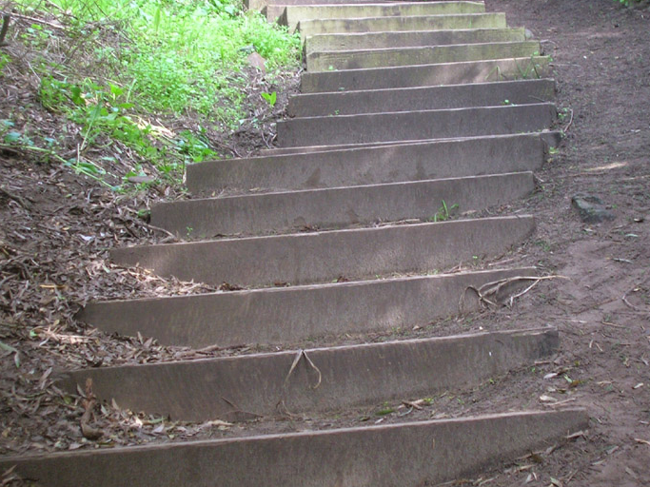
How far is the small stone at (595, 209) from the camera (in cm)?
354.9
